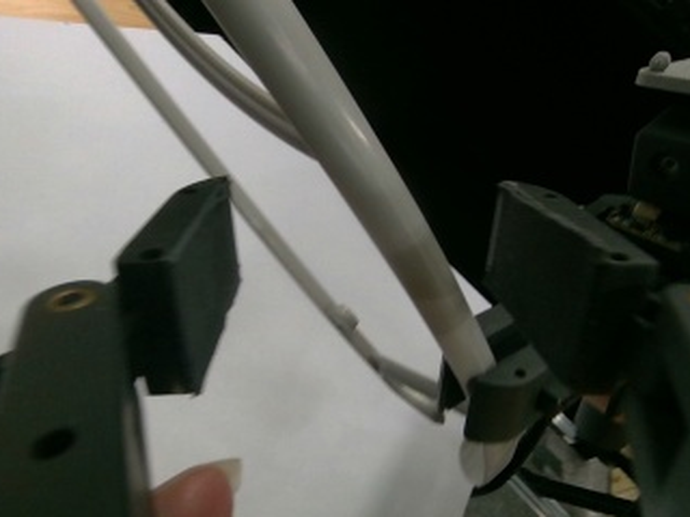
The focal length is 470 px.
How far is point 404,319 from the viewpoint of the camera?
0.413 m

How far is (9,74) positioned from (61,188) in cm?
11.2

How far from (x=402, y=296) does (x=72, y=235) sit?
0.274 m

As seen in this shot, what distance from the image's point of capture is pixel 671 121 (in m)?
0.167

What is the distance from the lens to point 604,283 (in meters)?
0.078

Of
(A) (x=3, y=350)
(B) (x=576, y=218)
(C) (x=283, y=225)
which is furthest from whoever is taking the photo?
(C) (x=283, y=225)

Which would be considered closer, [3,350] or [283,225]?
[3,350]

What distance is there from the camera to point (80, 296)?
0.077m

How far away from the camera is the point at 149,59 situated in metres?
0.450

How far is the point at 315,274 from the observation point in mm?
383

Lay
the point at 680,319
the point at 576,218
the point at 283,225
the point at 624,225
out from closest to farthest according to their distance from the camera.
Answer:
the point at 680,319
the point at 576,218
the point at 624,225
the point at 283,225

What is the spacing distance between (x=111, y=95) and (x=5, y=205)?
6.21 inches

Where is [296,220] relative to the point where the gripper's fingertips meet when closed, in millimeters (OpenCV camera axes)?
(-47, -29, 309)

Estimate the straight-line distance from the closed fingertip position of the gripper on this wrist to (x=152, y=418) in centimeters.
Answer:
18.0

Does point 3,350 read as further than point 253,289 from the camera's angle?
No

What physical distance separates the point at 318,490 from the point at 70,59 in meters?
0.377

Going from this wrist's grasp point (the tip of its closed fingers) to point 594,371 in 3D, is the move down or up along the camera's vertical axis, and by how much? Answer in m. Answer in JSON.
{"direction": "down", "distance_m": 0.025}

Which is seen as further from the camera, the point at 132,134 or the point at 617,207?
the point at 132,134

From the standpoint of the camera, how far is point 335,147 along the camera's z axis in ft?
0.282

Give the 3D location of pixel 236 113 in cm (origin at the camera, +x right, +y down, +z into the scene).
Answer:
(-11.2, -15.0, 48.0)

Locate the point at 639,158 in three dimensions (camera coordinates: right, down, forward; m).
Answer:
(0.109, -0.037, 0.175)

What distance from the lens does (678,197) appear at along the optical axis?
168 millimetres

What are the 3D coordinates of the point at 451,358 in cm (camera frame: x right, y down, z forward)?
(2.6, 2.4, 11.5)

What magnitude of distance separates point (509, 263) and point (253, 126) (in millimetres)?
420

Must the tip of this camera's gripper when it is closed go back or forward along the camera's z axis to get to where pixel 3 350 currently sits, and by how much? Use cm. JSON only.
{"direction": "forward", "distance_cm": 10.3}

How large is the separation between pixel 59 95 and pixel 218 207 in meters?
0.325

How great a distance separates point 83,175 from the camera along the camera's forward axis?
1.002ft
